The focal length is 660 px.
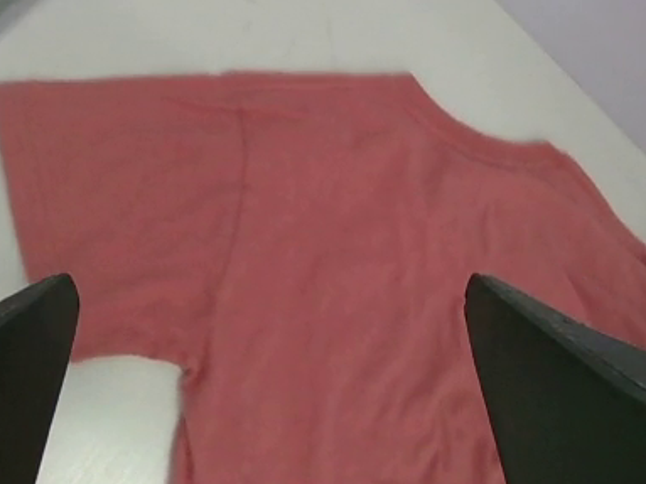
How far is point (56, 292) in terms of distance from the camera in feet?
0.439

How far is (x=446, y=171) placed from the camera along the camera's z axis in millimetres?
576

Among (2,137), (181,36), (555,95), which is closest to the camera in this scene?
(2,137)

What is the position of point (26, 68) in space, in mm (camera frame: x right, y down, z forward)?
(-201, -117, 429)

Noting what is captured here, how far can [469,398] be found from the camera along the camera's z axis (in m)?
0.537

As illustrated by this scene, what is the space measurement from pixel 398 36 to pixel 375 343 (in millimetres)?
272

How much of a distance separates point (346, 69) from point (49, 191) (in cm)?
26.3

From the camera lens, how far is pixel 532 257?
59.9 centimetres

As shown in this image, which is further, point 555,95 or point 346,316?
point 555,95

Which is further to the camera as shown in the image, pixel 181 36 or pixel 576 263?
pixel 576 263

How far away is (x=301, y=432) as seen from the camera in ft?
1.526

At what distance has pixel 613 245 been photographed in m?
0.649

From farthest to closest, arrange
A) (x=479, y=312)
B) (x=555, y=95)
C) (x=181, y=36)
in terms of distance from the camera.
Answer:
(x=555, y=95) > (x=181, y=36) > (x=479, y=312)

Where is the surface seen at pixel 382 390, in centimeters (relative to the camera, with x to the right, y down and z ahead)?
(4.3, 11.0, 50.1)

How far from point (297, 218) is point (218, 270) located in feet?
0.248

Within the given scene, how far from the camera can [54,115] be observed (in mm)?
428

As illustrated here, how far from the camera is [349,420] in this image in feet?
1.588

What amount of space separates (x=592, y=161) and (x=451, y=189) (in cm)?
18.6

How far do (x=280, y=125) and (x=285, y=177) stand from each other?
4.3cm

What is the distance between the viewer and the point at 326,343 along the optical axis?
19.20 inches

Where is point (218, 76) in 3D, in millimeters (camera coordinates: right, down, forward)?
(-79, -125, 493)

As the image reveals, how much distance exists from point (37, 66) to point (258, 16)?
0.592 ft

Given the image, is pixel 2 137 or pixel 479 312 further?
pixel 2 137
